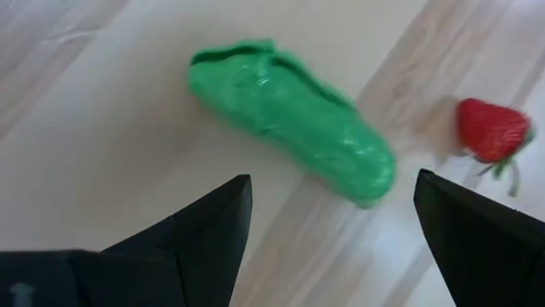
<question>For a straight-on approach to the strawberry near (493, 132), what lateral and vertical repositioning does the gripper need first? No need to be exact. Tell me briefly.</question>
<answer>Translate 8cm right and 0cm up.</answer>
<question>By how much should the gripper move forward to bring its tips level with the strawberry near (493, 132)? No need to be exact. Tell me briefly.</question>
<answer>5cm forward.</answer>
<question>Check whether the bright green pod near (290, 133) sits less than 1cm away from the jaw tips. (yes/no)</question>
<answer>no</answer>
